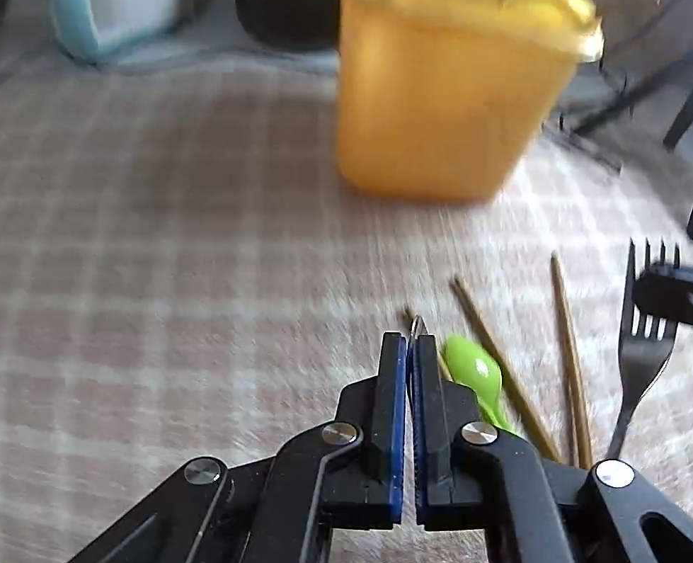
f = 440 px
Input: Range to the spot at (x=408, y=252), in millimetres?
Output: 252 mm
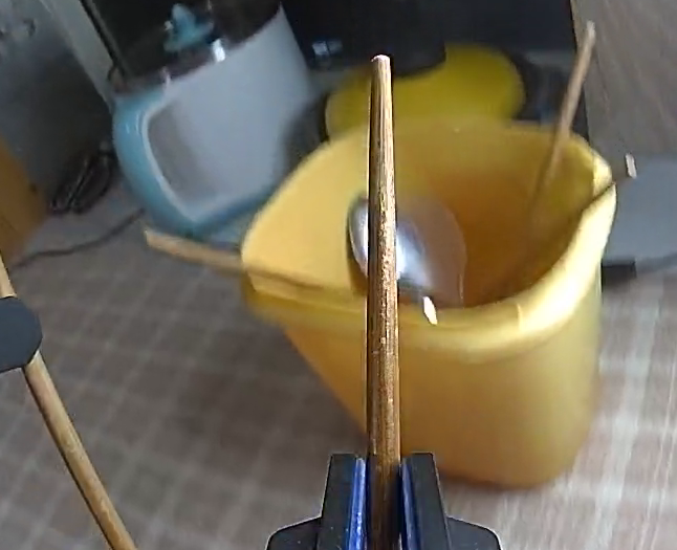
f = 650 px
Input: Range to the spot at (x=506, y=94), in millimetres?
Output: 407 mm
